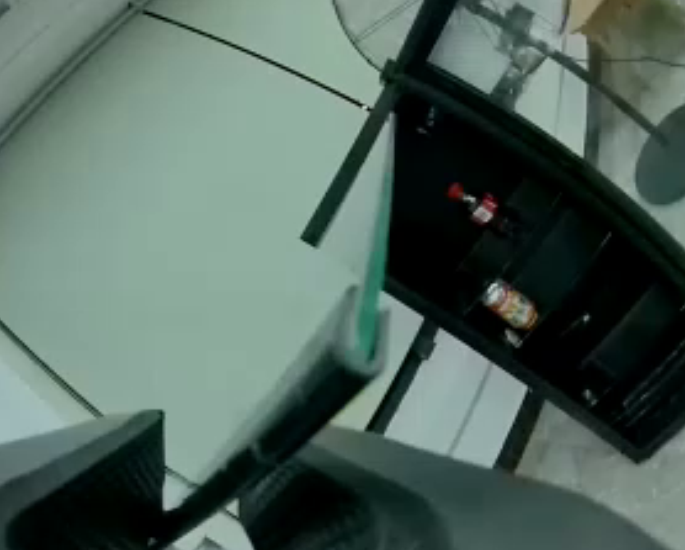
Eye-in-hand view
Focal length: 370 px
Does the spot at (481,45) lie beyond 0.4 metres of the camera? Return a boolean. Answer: true
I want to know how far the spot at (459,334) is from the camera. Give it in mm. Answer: 787 millimetres
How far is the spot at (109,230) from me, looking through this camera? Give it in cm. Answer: 124.6 centimetres
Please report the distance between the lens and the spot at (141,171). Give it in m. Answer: 1.331 metres
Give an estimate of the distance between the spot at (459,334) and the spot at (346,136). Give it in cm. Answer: 112.0 centimetres
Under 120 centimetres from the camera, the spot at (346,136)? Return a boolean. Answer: false
